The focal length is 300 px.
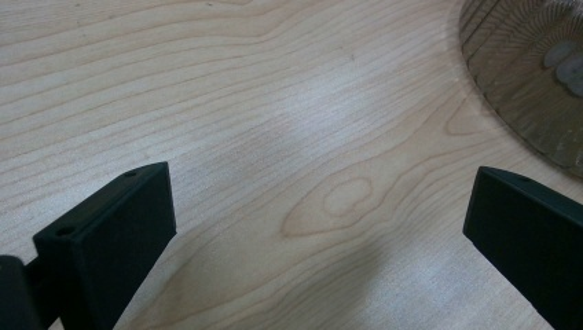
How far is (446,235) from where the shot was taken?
0.406 feet

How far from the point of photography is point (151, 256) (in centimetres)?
7.4

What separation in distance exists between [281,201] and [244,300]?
38 millimetres

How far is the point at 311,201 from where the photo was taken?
0.397 feet

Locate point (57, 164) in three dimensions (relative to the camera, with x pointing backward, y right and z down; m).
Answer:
(-0.111, -0.088, 0.000)

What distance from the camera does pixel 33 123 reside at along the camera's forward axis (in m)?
0.116

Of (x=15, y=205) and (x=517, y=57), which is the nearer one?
(x=15, y=205)

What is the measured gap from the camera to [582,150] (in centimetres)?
13.4

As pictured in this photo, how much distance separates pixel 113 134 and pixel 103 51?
0.045 metres

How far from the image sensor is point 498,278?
0.390 feet

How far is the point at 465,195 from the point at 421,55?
0.084 m

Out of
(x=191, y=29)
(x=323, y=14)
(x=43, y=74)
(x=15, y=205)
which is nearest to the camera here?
(x=15, y=205)

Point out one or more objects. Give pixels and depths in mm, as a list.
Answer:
- bin [530,68]: 135 mm

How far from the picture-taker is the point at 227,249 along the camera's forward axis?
0.355ft

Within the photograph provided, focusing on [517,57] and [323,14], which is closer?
[517,57]

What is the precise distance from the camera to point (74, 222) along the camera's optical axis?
5.5 centimetres

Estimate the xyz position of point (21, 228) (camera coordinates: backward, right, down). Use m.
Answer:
(-0.101, -0.091, 0.022)

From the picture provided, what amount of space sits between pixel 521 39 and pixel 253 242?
0.150 m
